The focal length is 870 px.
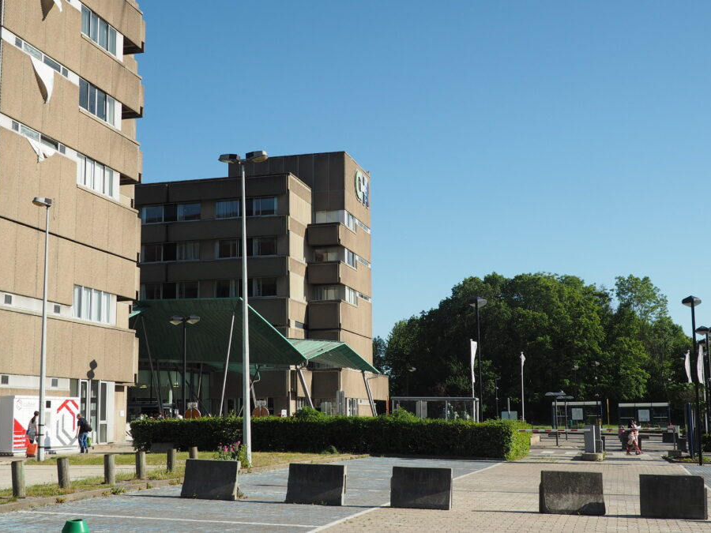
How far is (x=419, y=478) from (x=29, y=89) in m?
28.4

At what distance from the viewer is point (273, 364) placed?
4962 cm

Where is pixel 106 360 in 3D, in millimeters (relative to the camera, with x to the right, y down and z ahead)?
(-12016, 4533, 42086)

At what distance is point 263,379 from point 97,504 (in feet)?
154

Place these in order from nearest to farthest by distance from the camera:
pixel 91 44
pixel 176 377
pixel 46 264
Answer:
pixel 46 264, pixel 91 44, pixel 176 377

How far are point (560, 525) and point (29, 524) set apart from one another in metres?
8.53

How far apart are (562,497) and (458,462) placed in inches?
663

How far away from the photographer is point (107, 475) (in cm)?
1943

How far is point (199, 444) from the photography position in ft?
116

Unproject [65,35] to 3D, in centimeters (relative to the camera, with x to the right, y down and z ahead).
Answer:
(-1329, -1059, 4009)

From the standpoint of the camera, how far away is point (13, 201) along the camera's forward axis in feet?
118

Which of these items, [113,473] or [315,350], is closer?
[113,473]

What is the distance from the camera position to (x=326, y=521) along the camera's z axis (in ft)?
47.1

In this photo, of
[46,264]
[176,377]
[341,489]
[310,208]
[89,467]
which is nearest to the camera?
[341,489]

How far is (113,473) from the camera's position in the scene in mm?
19572

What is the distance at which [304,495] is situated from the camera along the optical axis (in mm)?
16973

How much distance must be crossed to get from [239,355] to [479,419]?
1785 cm

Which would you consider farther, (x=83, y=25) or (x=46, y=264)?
(x=83, y=25)

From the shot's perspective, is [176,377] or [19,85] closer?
[19,85]

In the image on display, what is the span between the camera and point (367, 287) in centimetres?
7656

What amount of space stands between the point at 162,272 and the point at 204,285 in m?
3.59

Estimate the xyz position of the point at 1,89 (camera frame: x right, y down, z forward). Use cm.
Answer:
(-1452, -725, 3578)

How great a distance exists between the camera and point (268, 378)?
208ft
